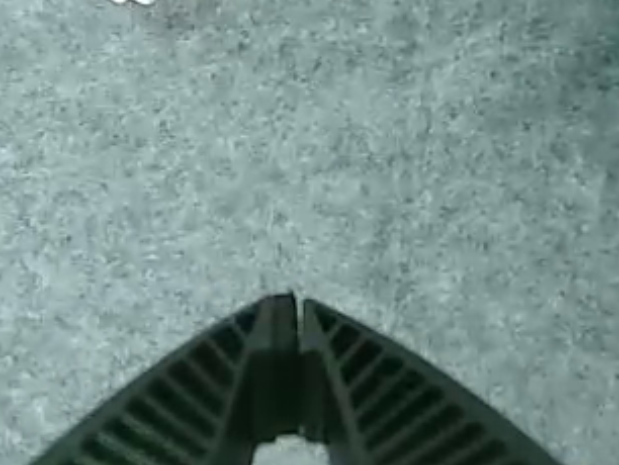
From the camera's point of view, how much farther is the spot at <3, 437> than the grey felt bench located at <312, 140> (centimetres)? Number only.
3.9
Which is nearer to us in this shot, the spot at <15, 241> or the spot at <373, 31>?
spot at <373, 31>
Please report the distance between the lens and the spot at <292, 233>. I need it in centimetres. Number only.
24.6
How far back from the lens is the spot at <152, 176> (centimetres)? Number only.
25.5
Camera-to-spot at <326, 282> range (centimetres)? Number only.
24.5
How far do you reckon the grey felt bench located at <312, 140> is from the spot at <373, 31> (centimetres)? Number only.
3.3
